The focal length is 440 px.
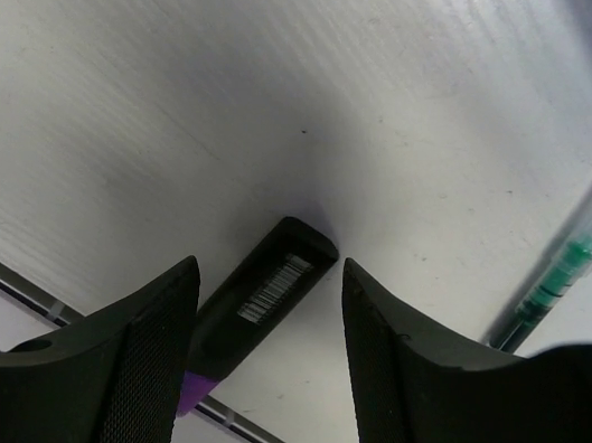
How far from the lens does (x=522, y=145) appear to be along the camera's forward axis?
13.1cm

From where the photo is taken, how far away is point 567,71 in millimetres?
119

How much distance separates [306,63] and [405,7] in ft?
0.095

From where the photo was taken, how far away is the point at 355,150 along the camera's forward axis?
0.437 ft

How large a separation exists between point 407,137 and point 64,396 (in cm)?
10.8

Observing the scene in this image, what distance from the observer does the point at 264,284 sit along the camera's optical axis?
14.7cm

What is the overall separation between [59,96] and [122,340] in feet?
0.269

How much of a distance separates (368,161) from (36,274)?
0.426 feet

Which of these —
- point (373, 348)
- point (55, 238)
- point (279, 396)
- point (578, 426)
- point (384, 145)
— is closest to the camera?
point (578, 426)

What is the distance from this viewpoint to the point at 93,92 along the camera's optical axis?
0.409ft

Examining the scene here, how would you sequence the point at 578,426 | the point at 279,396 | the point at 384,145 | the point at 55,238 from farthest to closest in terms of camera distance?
the point at 279,396, the point at 55,238, the point at 384,145, the point at 578,426

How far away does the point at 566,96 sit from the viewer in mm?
123

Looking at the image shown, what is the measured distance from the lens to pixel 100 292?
16.7 centimetres

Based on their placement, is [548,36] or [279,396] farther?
[279,396]

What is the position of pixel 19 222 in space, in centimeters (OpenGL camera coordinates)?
(-9.7, 0.0, -15.0)

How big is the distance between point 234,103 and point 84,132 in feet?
0.156

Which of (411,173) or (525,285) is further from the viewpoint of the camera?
(525,285)

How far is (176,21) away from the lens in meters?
0.114

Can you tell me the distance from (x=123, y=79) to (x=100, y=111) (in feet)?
0.042

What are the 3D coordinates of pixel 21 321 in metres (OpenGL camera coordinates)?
(-0.111, -0.041, -0.174)

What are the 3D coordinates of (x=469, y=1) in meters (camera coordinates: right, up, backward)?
(0.044, 0.056, -0.110)

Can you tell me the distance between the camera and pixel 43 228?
15.1 centimetres

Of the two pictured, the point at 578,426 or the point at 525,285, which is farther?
the point at 525,285
